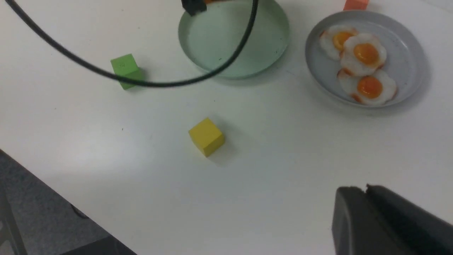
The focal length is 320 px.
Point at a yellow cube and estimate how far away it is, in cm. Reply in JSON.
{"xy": [206, 135], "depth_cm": 45.2}
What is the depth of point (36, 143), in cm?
48.8
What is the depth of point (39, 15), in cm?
59.9
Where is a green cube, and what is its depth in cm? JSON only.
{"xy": [126, 69], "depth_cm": 49.7}
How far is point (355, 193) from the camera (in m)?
0.10
